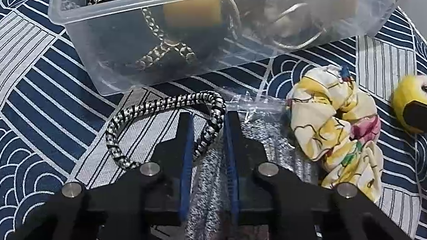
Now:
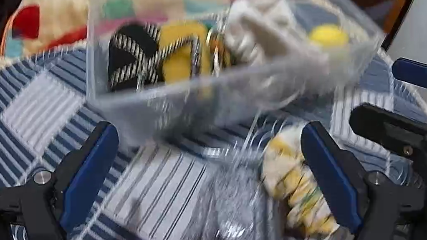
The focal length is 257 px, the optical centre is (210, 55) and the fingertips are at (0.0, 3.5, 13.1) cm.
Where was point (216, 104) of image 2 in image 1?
[224, 36]
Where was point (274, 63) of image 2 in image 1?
out of view
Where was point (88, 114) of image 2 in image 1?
[58, 57]
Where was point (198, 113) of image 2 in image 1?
[200, 50]
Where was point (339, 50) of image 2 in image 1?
out of view
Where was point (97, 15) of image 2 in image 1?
out of view
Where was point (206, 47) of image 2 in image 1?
out of view
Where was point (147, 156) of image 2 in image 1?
[133, 105]
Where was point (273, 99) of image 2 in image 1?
[292, 39]
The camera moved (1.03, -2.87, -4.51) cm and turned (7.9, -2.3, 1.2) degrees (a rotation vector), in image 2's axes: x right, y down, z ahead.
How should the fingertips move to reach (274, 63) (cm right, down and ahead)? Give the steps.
In image 1: out of view, so can't triangulate
Estimated depth ≈ 17.0 cm
Right of the camera = (x − centre x) × depth ÷ focal length = (274 − 210) × 17.0 ÷ 257 = 4.2 cm
Down from the camera = (y − centre y) × depth ÷ focal length = (63 − 55) × 17.0 ÷ 257 = 0.5 cm
Offset = (right, down, depth) − fingertips = (4.2, 0.5, 17.0) − (0.0, 3.5, 13.1) = (4.2, -3.0, 3.9) cm
Between the fingers? no
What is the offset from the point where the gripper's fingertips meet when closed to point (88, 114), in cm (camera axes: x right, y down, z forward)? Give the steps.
In image 1: (58, 57)
Lens distortion: too large to triangulate
Estimated depth ≈ 20.6 cm
Right of the camera ≈ -10.8 cm
Down from the camera ≈ 5.3 cm
Offset = (right, down, depth) − fingertips = (-10.8, 5.3, 20.6) − (0.0, 3.5, 13.1) = (-10.8, 1.8, 7.5) cm
Between the fingers? no
